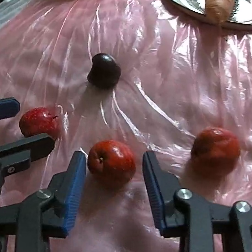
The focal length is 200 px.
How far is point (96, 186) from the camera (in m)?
0.13
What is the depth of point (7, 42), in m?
0.23
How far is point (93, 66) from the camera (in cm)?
16.1
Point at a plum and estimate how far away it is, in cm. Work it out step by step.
Location: (104, 71)
Endpoints: (100, 89), (109, 55)
Size in pixels = √((109 - 100)² + (89 - 55)²) = 35 px
True size ≈ 3.0 cm
Depth = focal length · true size / size in pixels = 200 · 3.0 / 35 = 17.1 cm
